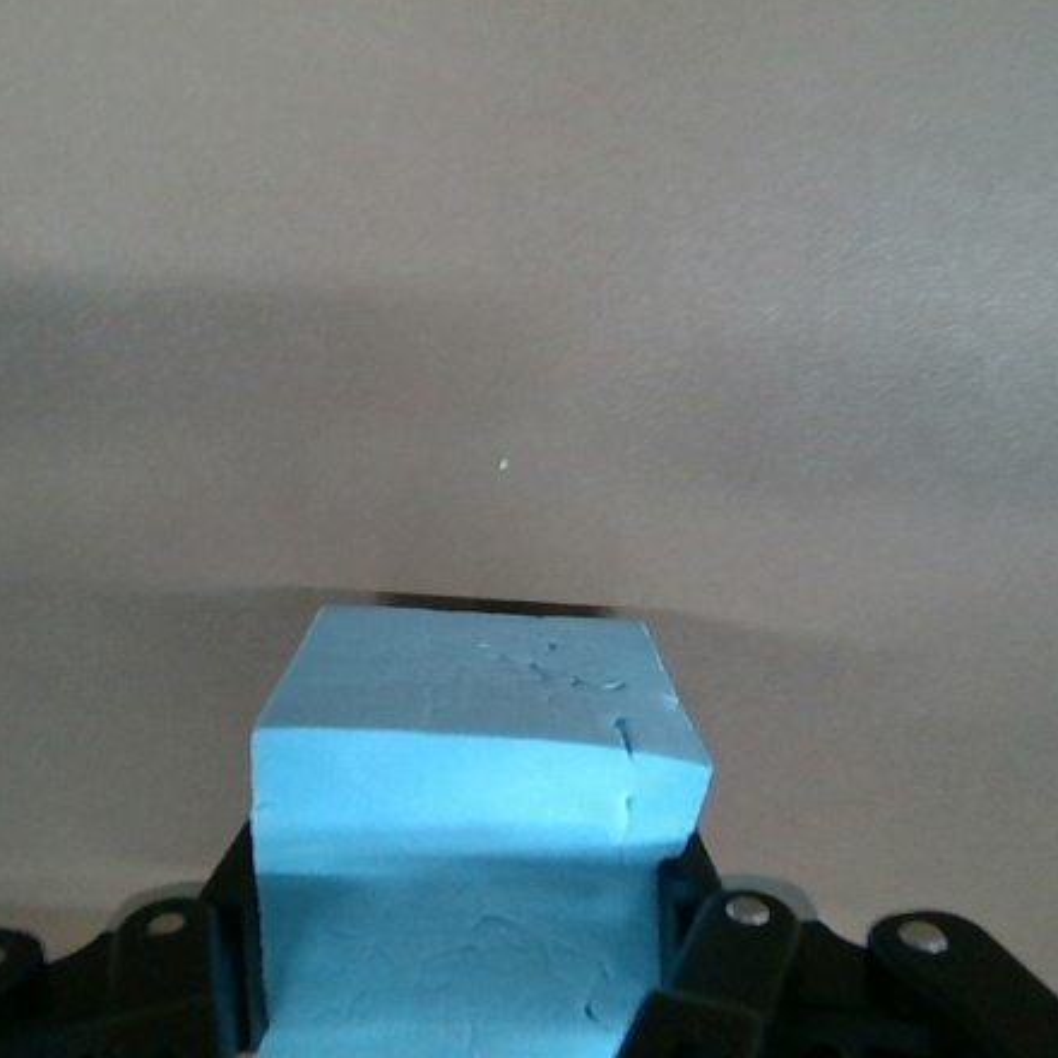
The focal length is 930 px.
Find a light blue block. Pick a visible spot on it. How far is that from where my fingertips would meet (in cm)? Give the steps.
Where the fingertips would meet: at (473, 823), depth ≈ 16.4 cm
Light blue block: at (477, 782), depth ≈ 12.0 cm
Forward = object depth - fingertip depth = 12.0 - 16.4 = -4.4 cm
Right of the fingertips ≈ 0.3 cm
Down from the fingertips ≈ -2.1 cm
Straight-line distance = √(forward² + right² + down²) = √((-4.4)² + 0.3² + (-2.1)²) = 4.9 cm
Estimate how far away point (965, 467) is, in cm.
18.8
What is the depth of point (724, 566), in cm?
19.2
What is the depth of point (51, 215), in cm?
18.0
